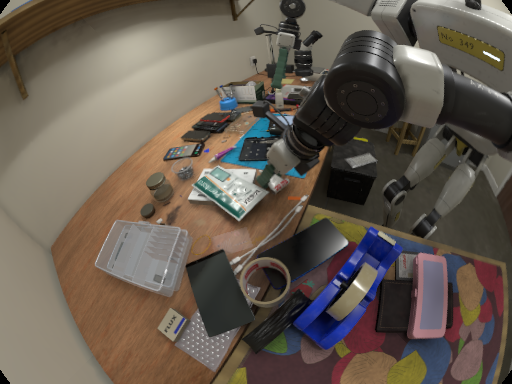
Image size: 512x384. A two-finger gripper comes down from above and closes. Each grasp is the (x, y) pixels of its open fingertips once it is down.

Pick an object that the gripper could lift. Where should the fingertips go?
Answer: [[138, 215], [160, 209]]

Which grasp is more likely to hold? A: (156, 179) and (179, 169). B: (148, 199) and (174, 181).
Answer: B

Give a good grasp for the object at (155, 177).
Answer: [[148, 195], [170, 179]]

